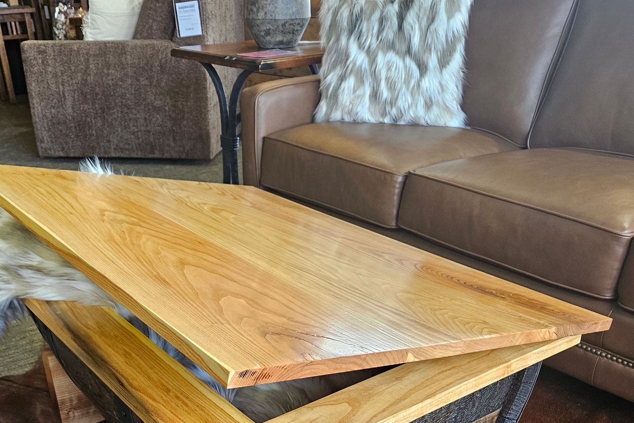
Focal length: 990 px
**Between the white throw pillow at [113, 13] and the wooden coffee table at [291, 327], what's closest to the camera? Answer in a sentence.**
Pretty sure it's the wooden coffee table.

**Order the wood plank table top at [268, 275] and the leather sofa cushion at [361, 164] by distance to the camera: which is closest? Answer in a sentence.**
The wood plank table top is closest.

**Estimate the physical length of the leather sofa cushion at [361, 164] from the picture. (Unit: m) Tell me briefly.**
Roughly 0.64 m.

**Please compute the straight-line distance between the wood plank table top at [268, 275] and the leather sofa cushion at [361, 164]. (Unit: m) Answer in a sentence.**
It's about 0.94 m.

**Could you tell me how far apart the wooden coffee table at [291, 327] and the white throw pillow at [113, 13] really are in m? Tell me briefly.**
About 3.12 m.

